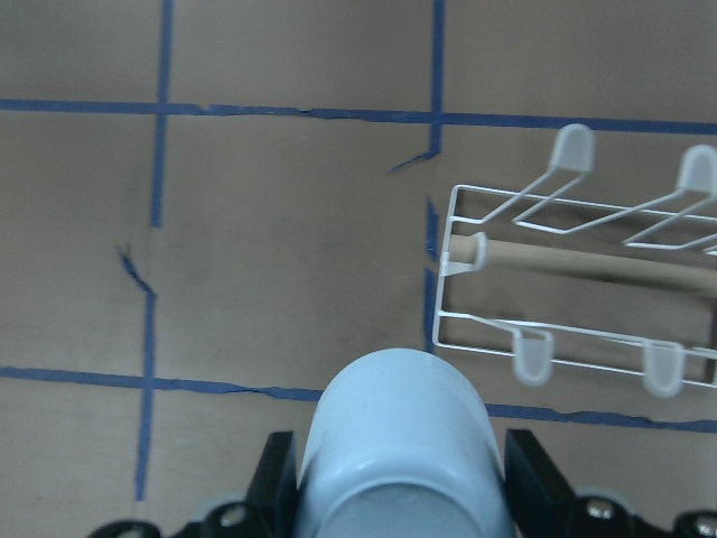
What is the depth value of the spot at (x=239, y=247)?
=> 17.5 in
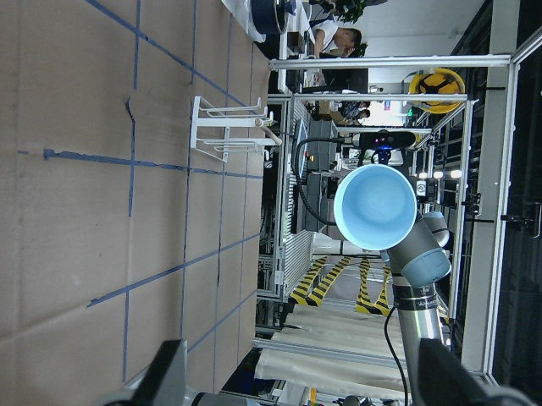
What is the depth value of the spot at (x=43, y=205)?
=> 21.1 in
